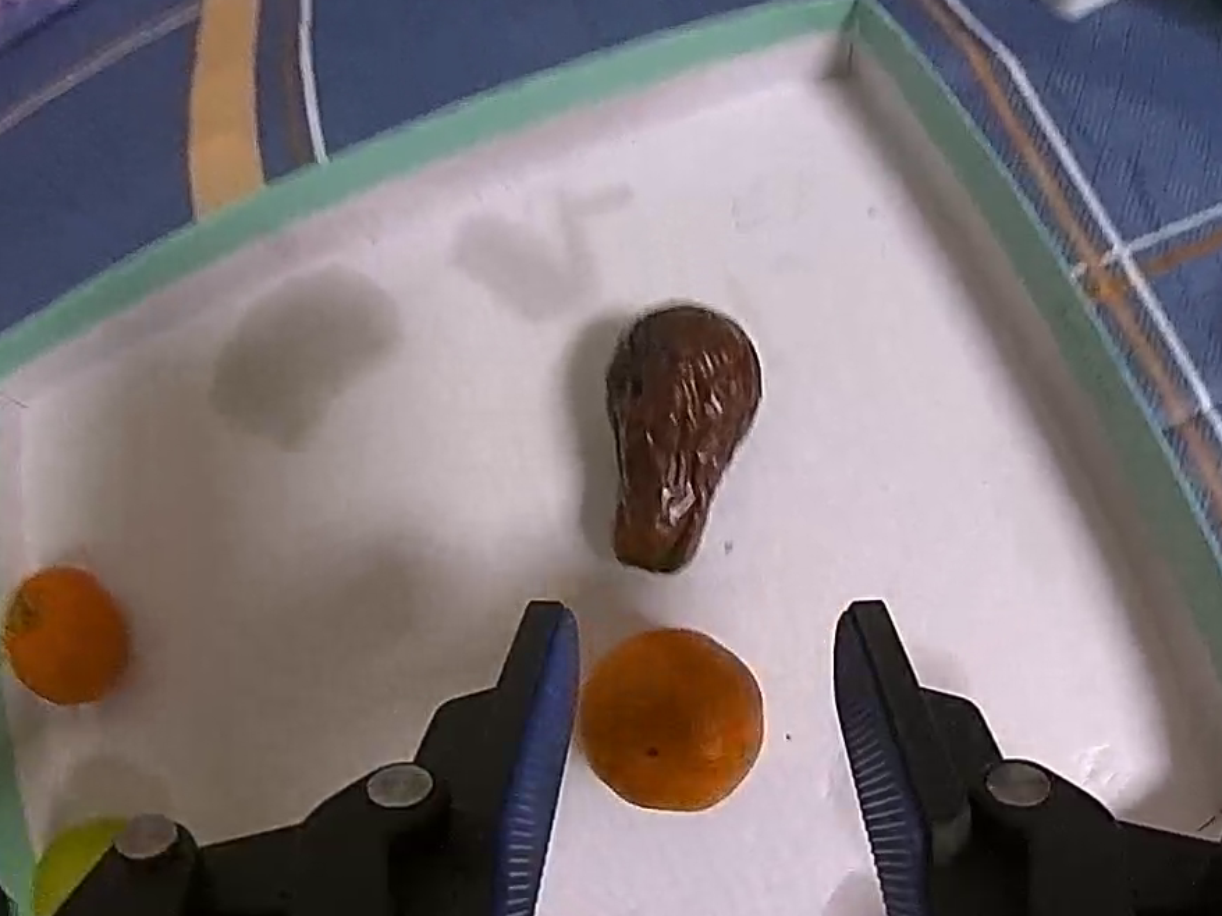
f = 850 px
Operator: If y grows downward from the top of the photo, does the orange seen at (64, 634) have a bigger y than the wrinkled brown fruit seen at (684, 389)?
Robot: yes
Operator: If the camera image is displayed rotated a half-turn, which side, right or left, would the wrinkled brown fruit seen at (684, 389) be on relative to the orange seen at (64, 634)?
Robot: left
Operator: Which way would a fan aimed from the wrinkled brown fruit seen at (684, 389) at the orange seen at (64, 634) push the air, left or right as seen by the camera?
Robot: left
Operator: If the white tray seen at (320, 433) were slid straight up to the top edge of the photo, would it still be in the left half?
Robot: yes
